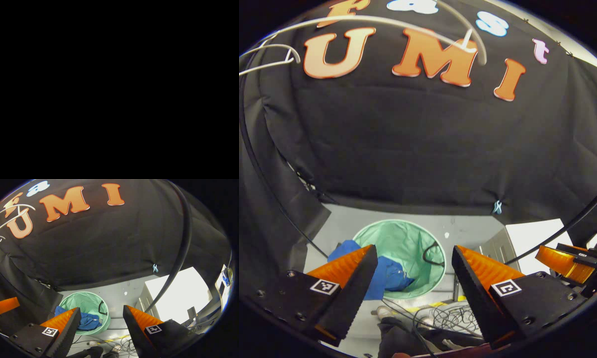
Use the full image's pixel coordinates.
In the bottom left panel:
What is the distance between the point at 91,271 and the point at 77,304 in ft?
1.599

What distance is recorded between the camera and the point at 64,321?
0.081 meters

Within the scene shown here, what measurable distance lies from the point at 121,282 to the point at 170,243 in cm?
100.3

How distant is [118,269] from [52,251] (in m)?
0.836

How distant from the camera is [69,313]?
107mm

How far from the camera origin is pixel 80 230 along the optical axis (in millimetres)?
672

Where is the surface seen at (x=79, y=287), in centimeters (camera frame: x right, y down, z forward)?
(-61.8, 33.9, 126.8)

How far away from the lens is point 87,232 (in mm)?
703

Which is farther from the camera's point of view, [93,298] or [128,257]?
[128,257]

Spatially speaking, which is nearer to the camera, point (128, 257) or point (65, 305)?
point (65, 305)

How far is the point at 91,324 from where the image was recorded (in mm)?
655

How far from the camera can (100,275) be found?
116.3 centimetres

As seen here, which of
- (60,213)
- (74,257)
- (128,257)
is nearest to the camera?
(60,213)

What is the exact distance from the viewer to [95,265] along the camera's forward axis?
3.339ft

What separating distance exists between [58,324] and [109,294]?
1235 mm

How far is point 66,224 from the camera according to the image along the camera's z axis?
1.868 feet

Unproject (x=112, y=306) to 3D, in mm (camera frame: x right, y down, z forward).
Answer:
(-79, 582, 1107)
